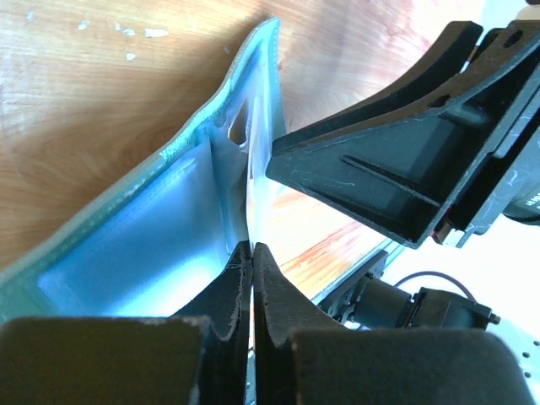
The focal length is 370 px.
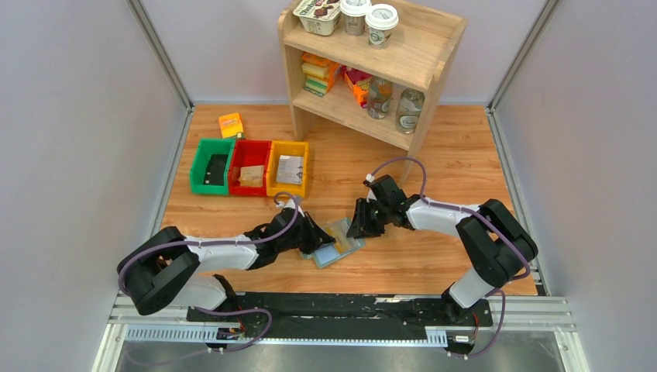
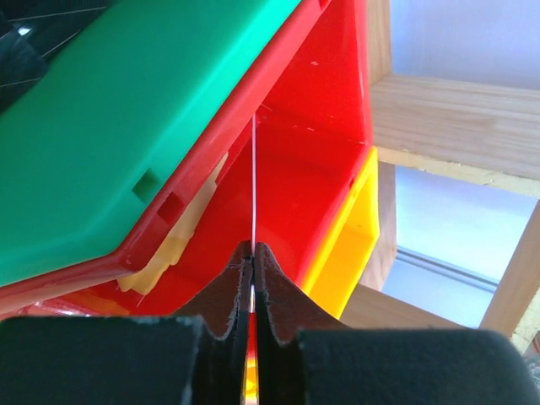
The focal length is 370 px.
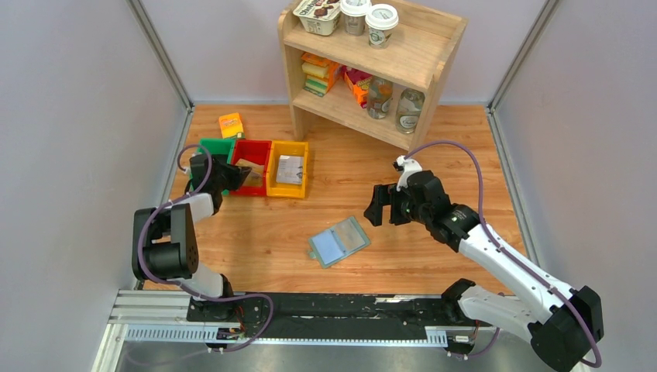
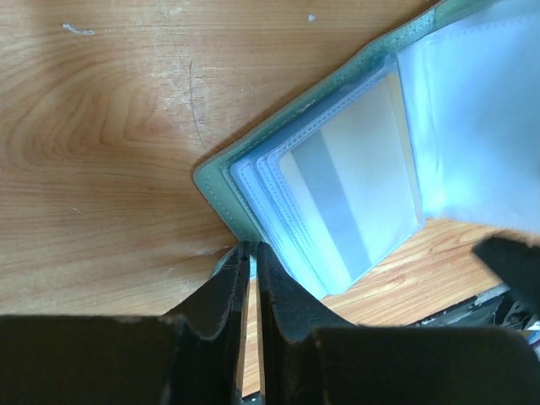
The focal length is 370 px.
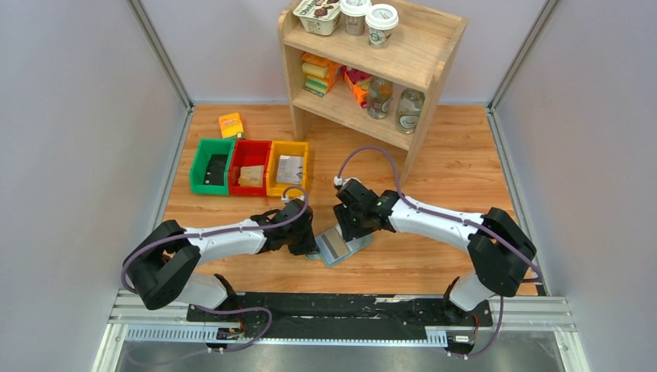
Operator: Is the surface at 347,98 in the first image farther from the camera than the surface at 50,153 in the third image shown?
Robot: yes
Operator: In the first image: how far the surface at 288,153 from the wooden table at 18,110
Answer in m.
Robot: 0.107
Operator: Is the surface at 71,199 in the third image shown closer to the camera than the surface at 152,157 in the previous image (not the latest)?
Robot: yes
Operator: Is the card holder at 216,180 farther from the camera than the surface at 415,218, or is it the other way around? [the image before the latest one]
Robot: surface at 415,218
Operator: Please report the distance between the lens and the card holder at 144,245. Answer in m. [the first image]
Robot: 0.147
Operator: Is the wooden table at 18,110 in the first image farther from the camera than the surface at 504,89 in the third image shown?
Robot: no
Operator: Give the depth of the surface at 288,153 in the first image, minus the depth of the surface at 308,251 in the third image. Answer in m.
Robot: -0.026
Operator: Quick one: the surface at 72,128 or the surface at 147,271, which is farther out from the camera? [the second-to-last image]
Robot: surface at 147,271
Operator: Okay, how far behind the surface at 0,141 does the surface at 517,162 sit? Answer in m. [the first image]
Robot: 0.056
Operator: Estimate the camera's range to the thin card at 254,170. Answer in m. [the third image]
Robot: 0.222
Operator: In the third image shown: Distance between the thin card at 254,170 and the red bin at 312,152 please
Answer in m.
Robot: 0.037
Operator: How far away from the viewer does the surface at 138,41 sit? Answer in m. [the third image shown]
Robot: 0.106
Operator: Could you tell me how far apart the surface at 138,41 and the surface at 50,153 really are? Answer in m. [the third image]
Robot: 0.042
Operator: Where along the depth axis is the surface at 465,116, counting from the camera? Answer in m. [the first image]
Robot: 0.149
